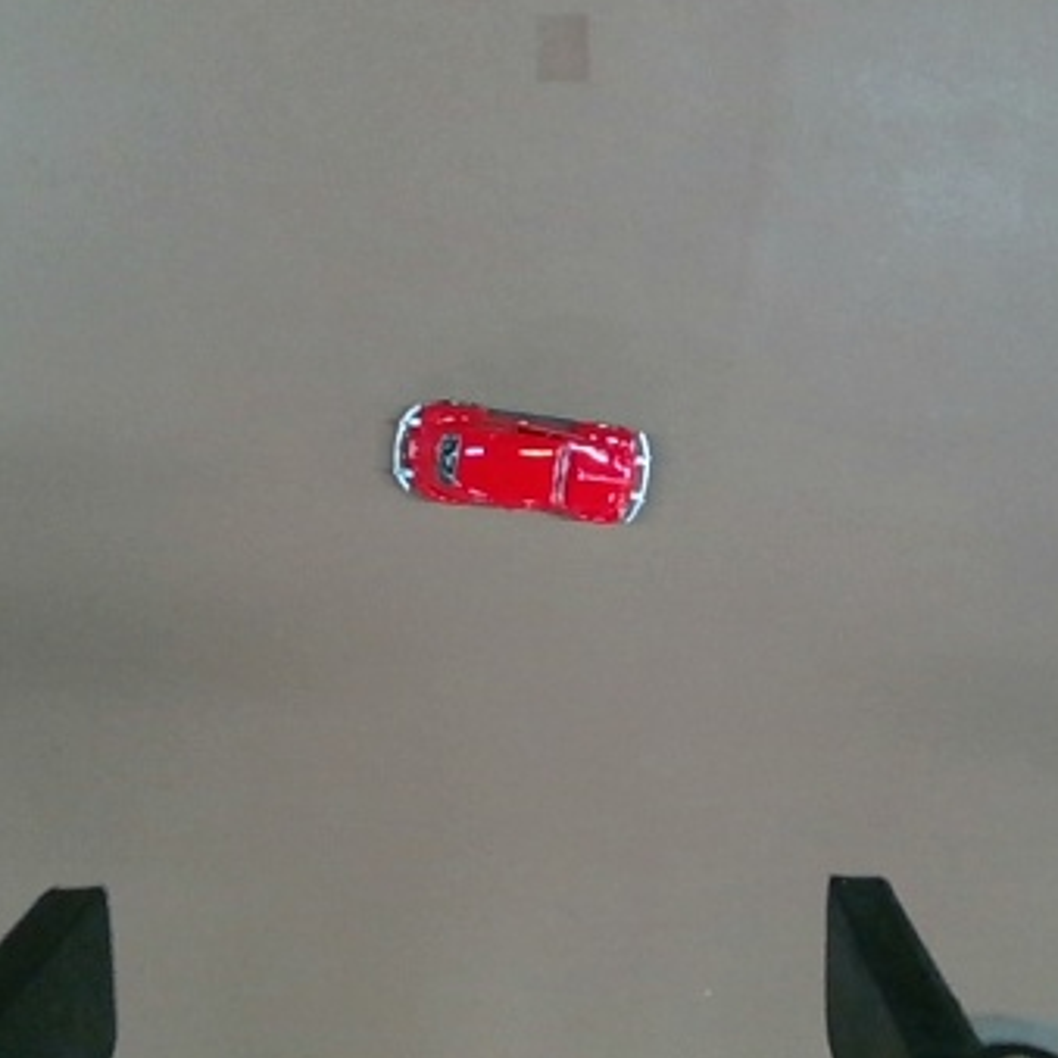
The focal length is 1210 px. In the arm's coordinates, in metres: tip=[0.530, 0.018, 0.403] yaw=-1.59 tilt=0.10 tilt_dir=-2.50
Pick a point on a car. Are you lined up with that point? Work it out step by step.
Car: pixel (457, 450)
Where the gripper would land: (478, 447)
Offset right in the picture ≈ -0.010 m
Offset up in the picture ≈ -0.002 m
Picture right, in the arm's axes = (cos(yaw), sin(yaw)) = (cos(-1.59), sin(-1.59)) = (-0.019, -1.000)
Picture up, in the arm's axes = (-sin(yaw), cos(yaw)) = (1.000, -0.019)
Move = offset right × picture right + offset up × picture up = -0.010 × (-0.019, -1.000) + (-0.002) × (1.000, -0.019) = (-0.002, 0.010) m
New position = tip + move = (0.530, 0.018) + (-0.002, 0.010) = (0.528, 0.028) m
Length of the move = √((-0.002)² + 0.010²) = 0.010 m
Lined up (within 0.02 m)? 0.010 < 0.02, so yes
